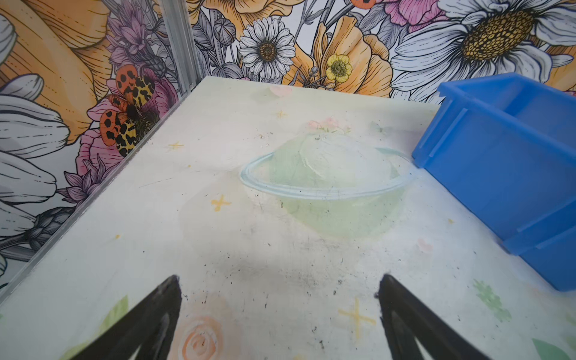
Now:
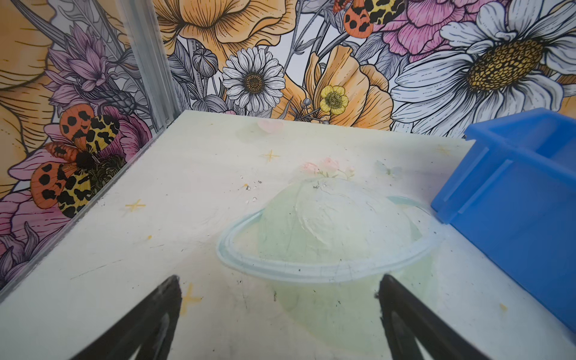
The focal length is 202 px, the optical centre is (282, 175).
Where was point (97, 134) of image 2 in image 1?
[140, 91]
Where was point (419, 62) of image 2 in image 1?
[418, 32]
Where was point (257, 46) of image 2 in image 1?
[271, 16]
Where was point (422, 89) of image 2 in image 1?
[420, 59]
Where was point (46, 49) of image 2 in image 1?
[106, 17]
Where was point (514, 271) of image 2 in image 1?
[465, 198]
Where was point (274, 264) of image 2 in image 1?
[282, 186]
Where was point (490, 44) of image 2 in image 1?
[484, 15]
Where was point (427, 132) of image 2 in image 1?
[424, 100]
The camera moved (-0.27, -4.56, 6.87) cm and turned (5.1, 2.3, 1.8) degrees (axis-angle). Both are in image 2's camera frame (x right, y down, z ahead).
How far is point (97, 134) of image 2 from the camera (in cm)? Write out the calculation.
Match in image 1: (140, 91)
Lens distortion: small, but non-square pixels can throw off triangulation
Depth by eye ≈ 30.8 cm
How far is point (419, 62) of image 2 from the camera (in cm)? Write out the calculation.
Match in image 1: (418, 32)
Lens distortion: small, but non-square pixels can throw off triangulation
Depth by eye ≈ 35.9 cm
